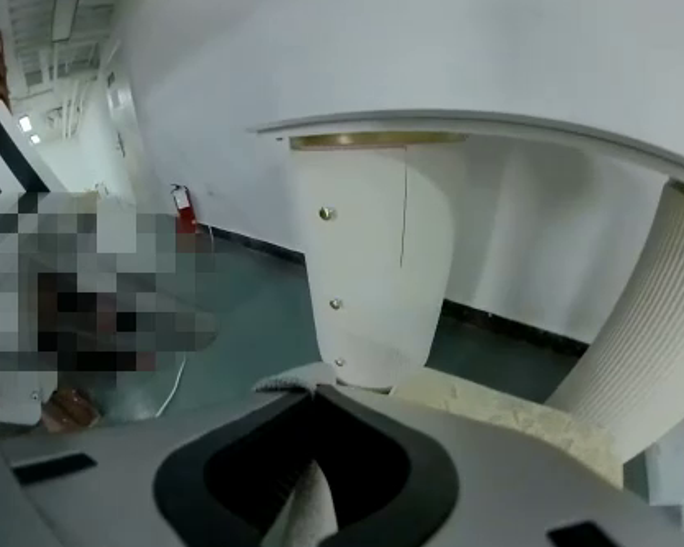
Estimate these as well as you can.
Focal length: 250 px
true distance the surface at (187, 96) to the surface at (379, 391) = 76.0 inches
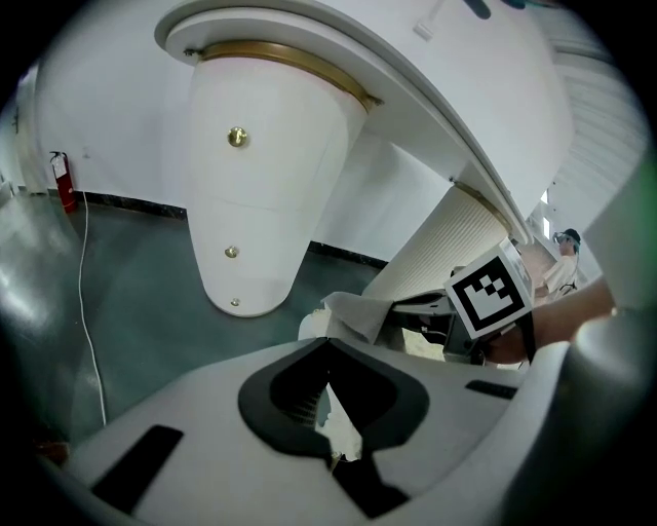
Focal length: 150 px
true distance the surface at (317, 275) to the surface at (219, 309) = 20.5 inches
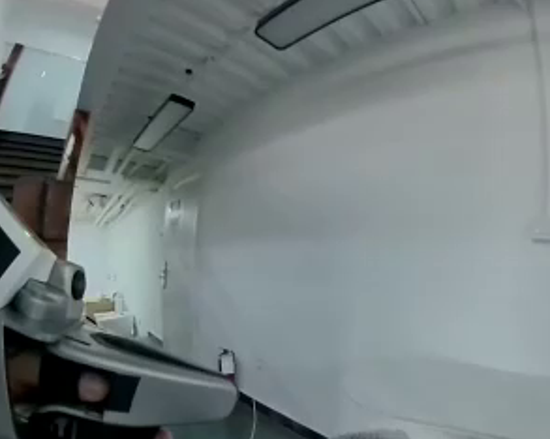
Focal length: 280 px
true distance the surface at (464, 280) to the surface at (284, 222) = 48.5 inches
